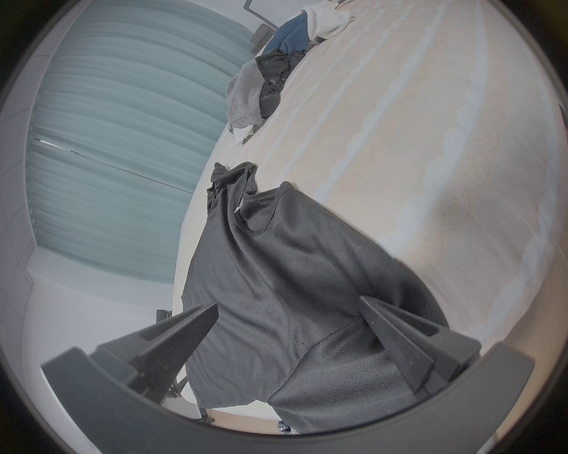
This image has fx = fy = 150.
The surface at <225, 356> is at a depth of 186 millimetres.
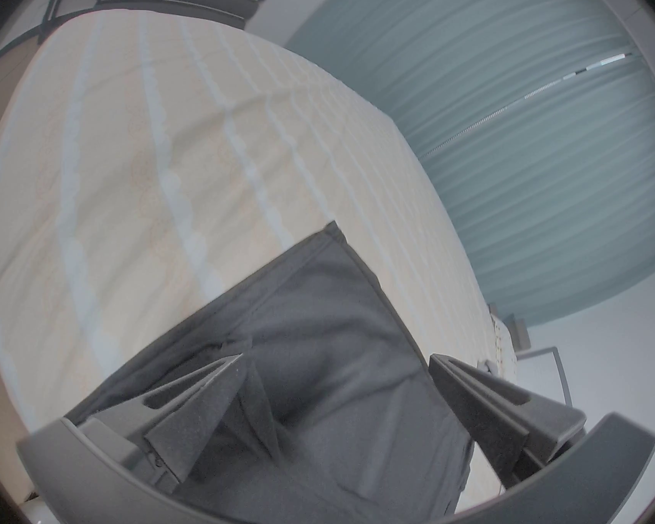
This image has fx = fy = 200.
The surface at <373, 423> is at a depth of 157 millimetres.
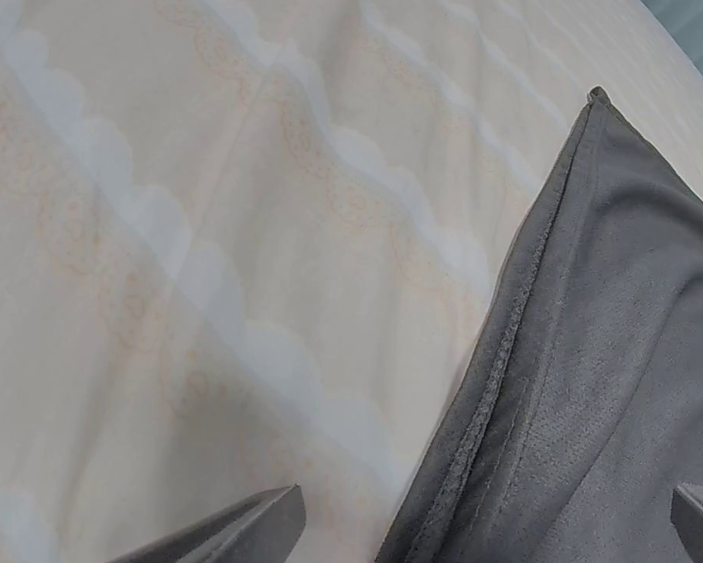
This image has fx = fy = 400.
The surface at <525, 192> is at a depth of 181 millimetres.
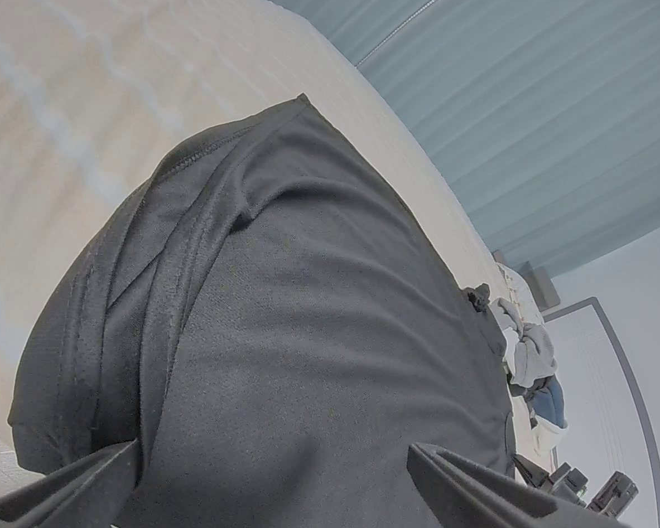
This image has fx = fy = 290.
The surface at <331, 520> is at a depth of 118 millimetres.
